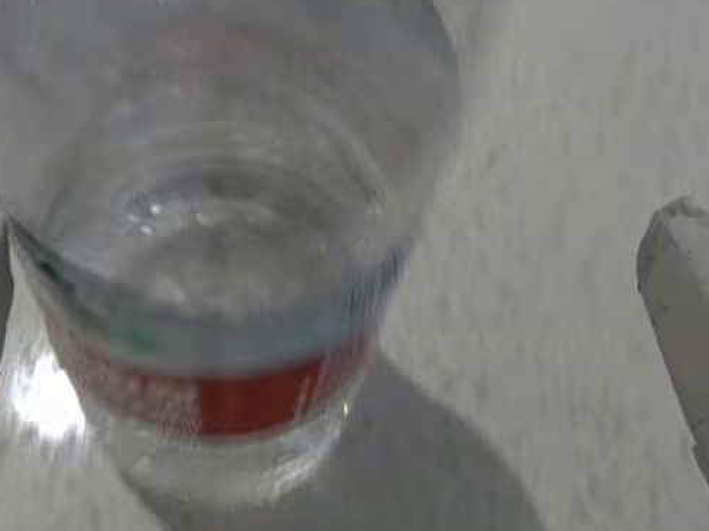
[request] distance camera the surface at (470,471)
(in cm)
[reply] Approximately 20.5 cm.
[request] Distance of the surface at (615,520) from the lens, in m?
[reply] Roughly 0.206 m.
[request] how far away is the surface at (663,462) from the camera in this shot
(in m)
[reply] Somewhere near 0.213 m.
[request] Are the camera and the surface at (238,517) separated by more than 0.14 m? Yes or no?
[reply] Yes
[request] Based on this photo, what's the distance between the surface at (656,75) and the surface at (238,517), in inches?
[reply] Roughly 6.3 in in a straight line.
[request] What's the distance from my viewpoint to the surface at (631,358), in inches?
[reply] I'd estimate 8.7 in.
